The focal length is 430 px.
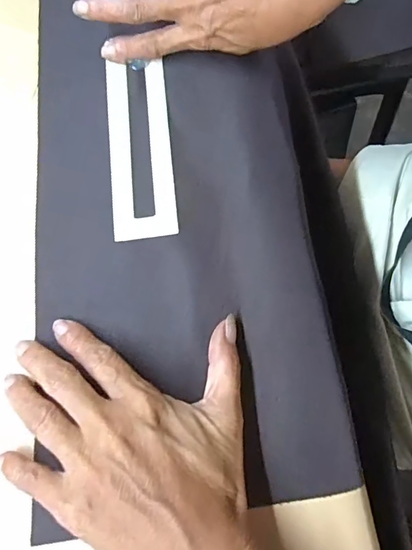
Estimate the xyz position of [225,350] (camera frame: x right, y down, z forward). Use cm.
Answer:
(1.2, 3.9, 24.4)

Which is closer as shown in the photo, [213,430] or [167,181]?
[213,430]

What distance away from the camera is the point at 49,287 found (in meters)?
0.274

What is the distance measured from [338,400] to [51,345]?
166mm

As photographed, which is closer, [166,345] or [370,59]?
[166,345]

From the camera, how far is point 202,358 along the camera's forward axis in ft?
0.822

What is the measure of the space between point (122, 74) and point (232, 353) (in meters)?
0.214

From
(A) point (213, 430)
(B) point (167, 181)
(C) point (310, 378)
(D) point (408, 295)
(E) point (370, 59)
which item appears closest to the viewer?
(A) point (213, 430)

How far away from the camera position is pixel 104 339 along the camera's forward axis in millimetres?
262

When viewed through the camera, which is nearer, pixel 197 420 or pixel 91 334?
pixel 197 420

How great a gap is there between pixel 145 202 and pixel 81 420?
0.433 ft

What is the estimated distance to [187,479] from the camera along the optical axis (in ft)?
0.697

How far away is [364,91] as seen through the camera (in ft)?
2.601

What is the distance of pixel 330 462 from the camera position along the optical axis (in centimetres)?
24.1

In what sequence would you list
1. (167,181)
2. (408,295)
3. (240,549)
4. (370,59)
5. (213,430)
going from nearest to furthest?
(240,549), (213,430), (167,181), (408,295), (370,59)

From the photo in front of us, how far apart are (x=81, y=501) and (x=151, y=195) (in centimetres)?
17.0

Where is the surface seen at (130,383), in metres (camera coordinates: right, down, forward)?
(-0.037, 0.053, 0.231)

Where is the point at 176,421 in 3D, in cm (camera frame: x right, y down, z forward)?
(-1.3, 7.0, 22.4)

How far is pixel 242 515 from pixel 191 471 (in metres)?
0.032

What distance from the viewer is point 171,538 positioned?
0.200 metres

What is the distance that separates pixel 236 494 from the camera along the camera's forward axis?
8.71 inches

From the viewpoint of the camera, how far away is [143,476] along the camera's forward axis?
209 mm

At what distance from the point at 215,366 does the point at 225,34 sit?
0.678ft
